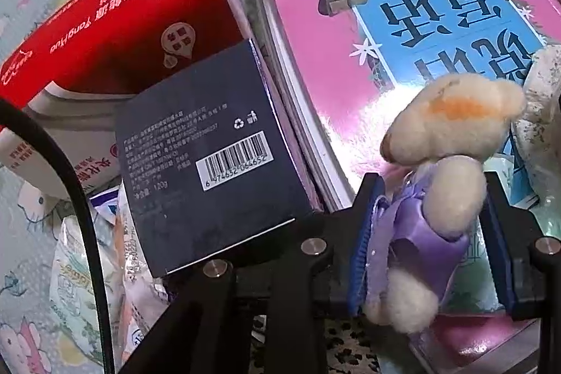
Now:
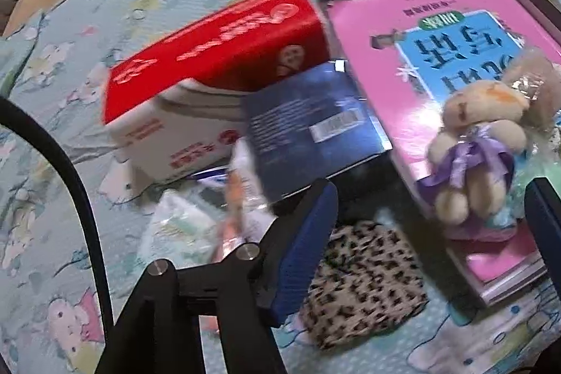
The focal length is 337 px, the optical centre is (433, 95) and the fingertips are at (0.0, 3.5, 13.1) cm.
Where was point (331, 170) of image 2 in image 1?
[225, 240]
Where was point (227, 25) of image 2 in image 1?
out of view
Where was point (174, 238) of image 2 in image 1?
[76, 283]
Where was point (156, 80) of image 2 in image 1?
[29, 82]
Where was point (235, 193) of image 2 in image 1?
[120, 245]
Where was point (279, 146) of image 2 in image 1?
[156, 190]
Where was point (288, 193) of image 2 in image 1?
[171, 267]
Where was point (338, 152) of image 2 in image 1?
[234, 209]
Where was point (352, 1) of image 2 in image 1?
out of view
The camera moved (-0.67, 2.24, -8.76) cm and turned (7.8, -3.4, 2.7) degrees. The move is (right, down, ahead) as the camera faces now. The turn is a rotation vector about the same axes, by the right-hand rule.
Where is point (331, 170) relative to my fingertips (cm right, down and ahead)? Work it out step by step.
In image 1: (225, 240)
Lens distortion: too large to triangulate
Estimated depth ≈ 17.2 cm
Right of the camera ≈ -5.5 cm
Down from the camera ≈ 4.0 cm
From the fingertips = (right, down, depth) - fingertips = (-5.5, 4.0, 17.2) - (0.0, 3.5, 13.1) = (-5.5, 0.5, 4.1) cm
If I closed now, would that point be between the fingertips? no
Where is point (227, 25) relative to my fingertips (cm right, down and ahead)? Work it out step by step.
In image 1: out of view, so can't triangulate
Estimated depth ≈ 19.5 cm
Right of the camera ≈ -14.1 cm
Down from the camera ≈ -4.8 cm
From the fingertips = (right, down, depth) - fingertips = (-14.1, -4.8, 19.5) - (0.0, 3.5, 13.1) = (-14.1, -8.3, 6.4) cm
If I closed now, would that point be between the fingertips? no
